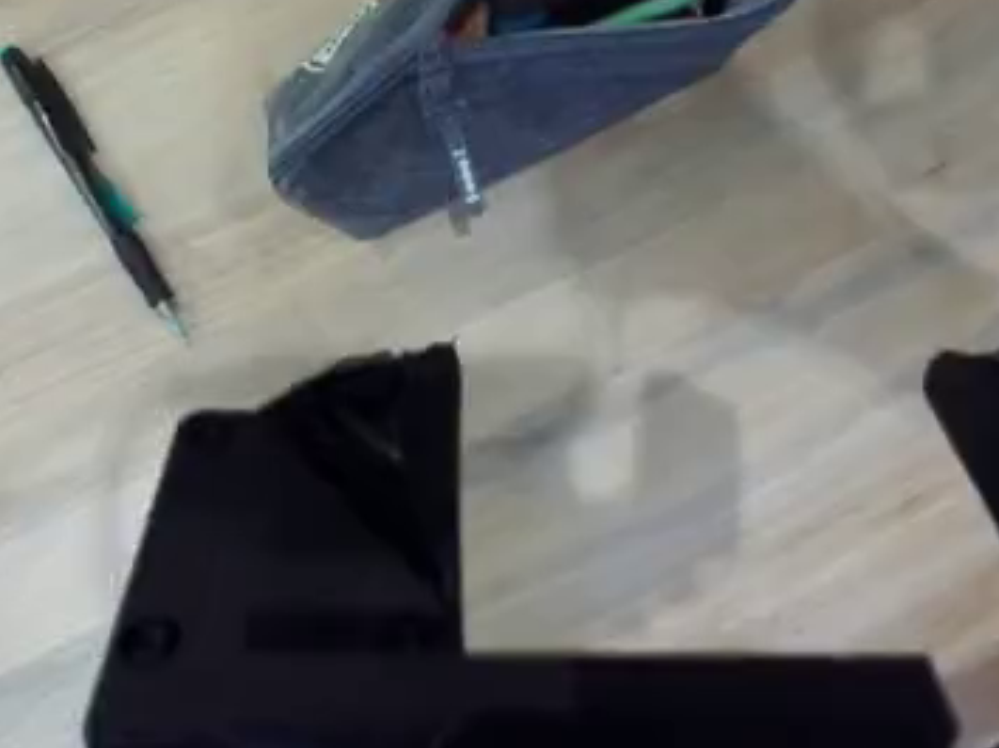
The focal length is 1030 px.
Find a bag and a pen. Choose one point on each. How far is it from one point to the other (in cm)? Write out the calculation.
Bag: pixel (419, 114), depth: about 38.5 cm
Pen: pixel (35, 83), depth: about 43.5 cm
Difference in the image plane: about 16.6 cm
Depth difference = 43.5 - 38.5 = 5.0 cm
Distance = sqrt(difference in the image plane^2 + depth difference^2) = sqrt(16.6^2 + 5.0^2) = 17.3 cm
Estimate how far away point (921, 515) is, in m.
0.460
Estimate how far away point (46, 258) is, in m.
0.435
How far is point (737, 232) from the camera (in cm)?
46.8
